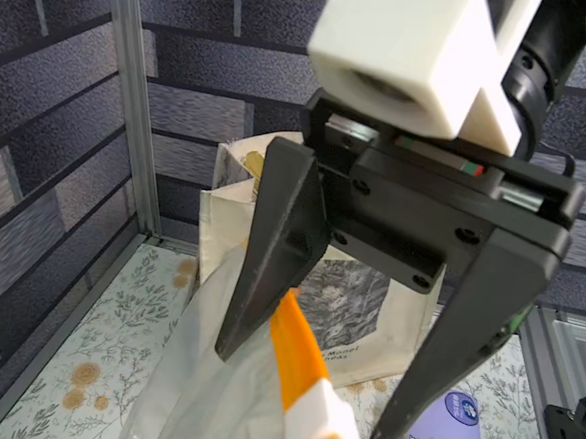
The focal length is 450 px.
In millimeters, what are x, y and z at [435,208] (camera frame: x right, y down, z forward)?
(48, -3, 159)

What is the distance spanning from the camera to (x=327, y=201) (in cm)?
19.5

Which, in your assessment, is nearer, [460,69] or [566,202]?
[460,69]

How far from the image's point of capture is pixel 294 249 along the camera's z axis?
185 millimetres

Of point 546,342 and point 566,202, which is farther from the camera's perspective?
point 546,342

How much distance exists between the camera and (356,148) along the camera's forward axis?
0.576 feet

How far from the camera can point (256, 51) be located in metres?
0.731

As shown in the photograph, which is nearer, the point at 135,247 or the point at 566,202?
the point at 566,202

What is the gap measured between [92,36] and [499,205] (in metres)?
0.708

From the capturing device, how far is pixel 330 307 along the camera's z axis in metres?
0.548

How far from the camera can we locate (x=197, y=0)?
2.338 feet

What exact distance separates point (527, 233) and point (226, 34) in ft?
2.204

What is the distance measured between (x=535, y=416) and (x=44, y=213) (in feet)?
2.519

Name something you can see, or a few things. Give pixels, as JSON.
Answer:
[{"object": "white slider", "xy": [316, 417]}]

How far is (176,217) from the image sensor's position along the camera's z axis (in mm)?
943

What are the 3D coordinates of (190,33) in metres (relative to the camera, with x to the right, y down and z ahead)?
(-0.167, -0.281, 0.741)

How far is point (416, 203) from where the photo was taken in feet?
0.534

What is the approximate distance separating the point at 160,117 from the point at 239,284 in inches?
28.43
